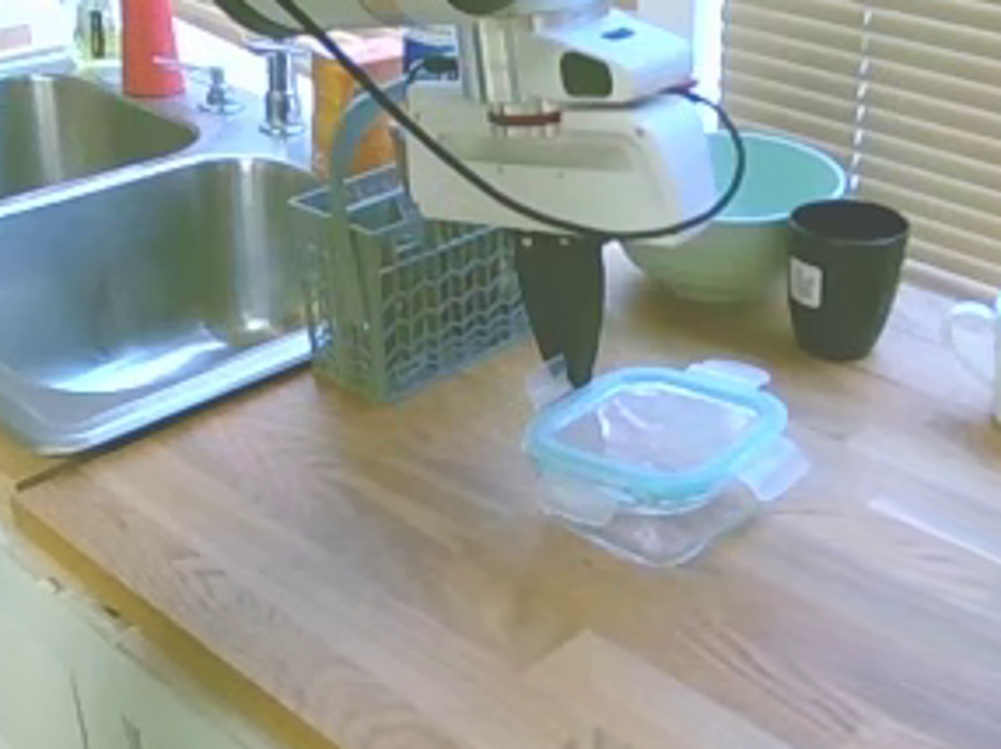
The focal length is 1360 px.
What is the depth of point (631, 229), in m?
0.73
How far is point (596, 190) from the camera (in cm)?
73.9
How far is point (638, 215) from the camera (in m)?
0.73
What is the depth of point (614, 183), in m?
0.73
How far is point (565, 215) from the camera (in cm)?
76.0
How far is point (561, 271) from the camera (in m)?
0.79
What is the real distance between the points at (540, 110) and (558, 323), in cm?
13.4
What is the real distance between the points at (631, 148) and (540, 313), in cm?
13.7
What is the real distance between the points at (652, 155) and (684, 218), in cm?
3.8
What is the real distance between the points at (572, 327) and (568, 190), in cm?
8.7
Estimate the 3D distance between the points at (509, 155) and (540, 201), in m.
0.03
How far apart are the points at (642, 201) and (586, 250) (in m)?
0.06
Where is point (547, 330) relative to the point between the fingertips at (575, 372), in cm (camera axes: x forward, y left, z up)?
-1.4, 1.7, 2.5
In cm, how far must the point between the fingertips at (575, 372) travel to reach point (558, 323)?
3.6
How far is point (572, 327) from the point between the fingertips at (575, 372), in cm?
3.8
